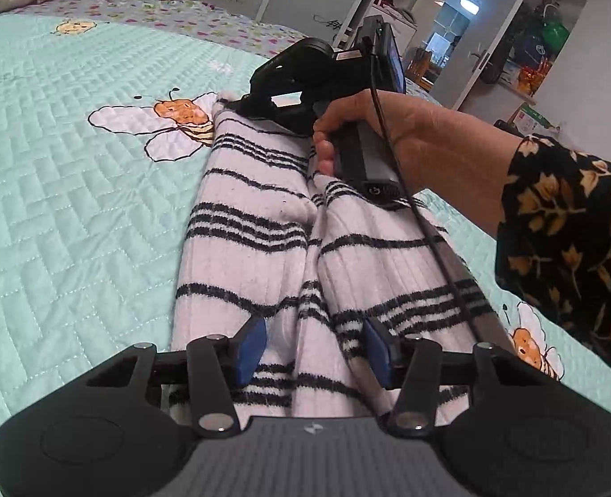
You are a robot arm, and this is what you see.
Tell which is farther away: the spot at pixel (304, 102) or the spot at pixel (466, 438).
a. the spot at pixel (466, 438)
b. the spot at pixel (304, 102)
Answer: b. the spot at pixel (304, 102)
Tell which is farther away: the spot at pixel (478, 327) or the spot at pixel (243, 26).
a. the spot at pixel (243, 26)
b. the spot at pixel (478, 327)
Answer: a. the spot at pixel (243, 26)
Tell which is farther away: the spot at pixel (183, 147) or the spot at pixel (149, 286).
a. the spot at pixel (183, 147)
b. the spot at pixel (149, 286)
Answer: a. the spot at pixel (183, 147)
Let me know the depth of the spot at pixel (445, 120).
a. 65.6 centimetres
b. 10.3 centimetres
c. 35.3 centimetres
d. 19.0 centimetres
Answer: d. 19.0 centimetres
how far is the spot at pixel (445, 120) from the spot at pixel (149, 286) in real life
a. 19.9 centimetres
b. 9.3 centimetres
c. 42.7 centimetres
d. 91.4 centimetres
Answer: a. 19.9 centimetres
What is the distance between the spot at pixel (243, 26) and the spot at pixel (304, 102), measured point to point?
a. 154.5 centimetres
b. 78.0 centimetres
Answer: b. 78.0 centimetres
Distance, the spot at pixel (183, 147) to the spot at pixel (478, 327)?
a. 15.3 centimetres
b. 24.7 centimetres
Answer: b. 24.7 centimetres
